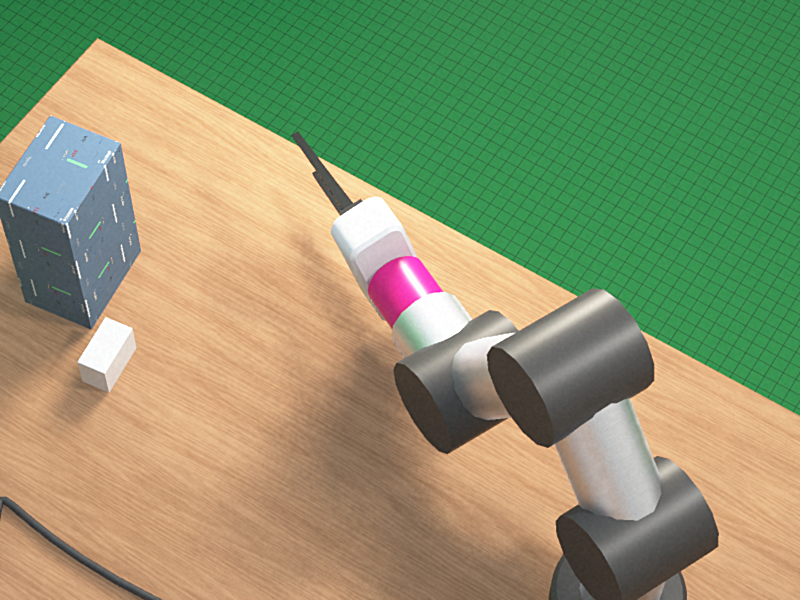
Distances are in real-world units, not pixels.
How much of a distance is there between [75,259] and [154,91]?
0.937 ft

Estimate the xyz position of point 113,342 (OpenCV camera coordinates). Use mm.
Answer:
(-243, 36, 1604)

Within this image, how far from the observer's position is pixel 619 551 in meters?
1.353

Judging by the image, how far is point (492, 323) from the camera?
1.485 meters

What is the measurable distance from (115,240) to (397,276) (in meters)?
0.260

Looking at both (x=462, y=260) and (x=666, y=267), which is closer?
(x=462, y=260)

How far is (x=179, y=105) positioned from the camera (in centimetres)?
177.7

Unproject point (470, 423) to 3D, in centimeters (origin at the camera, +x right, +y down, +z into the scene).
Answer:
(5.4, 9.5, 146.3)

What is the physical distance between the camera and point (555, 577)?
1.501 m

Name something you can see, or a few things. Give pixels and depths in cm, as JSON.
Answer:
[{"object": "block", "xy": [107, 354], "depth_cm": 159.8}]

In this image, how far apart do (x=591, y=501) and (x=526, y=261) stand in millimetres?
1205

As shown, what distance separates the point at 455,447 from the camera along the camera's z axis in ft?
4.848

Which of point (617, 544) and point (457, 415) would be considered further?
point (457, 415)

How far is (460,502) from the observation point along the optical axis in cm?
157.0

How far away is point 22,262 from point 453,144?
113.8 cm

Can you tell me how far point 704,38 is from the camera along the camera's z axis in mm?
2756

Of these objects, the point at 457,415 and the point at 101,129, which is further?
the point at 101,129

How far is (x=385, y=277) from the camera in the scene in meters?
1.538
